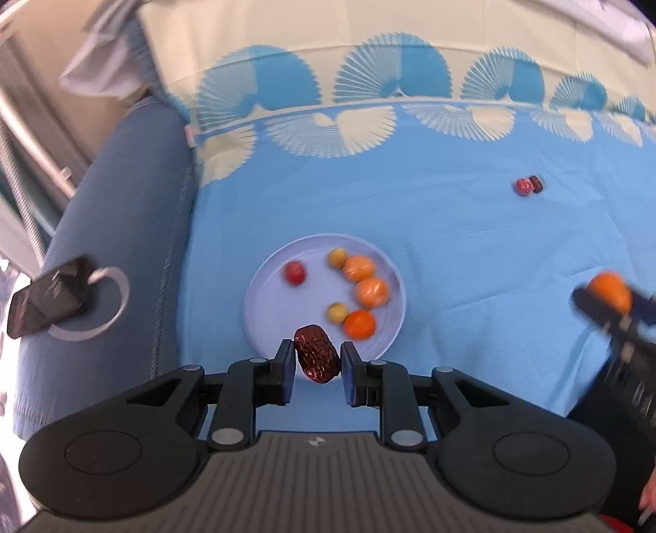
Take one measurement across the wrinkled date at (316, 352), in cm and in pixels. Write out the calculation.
Physical size ≈ 2.9 cm
Endpoints: (305, 326), (328, 381)
Apparent size = sqrt((328 - 305)^2 + (381 - 326)^2) = 60 px
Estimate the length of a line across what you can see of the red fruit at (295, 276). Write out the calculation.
Physical size ≈ 3.3 cm
Endpoints: (292, 261), (298, 285)
Apparent size = sqrt((298 - 292)^2 + (285 - 261)^2) = 25 px
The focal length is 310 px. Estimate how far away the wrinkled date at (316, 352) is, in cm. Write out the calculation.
Depth = focal length * physical size / apparent size = 310 * 2.9 / 60 = 15.0 cm
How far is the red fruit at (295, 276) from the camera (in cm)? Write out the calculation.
Depth = focal length * physical size / apparent size = 310 * 3.3 / 25 = 40.9 cm
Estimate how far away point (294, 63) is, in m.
0.505
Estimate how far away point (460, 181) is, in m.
0.469
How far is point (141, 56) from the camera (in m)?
0.435
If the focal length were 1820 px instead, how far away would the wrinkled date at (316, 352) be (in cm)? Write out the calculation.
Depth = focal length * physical size / apparent size = 1820 * 2.9 / 60 = 88.0 cm
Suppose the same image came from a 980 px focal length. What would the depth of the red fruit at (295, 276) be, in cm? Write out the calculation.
Depth = focal length * physical size / apparent size = 980 * 3.3 / 25 = 129.4 cm
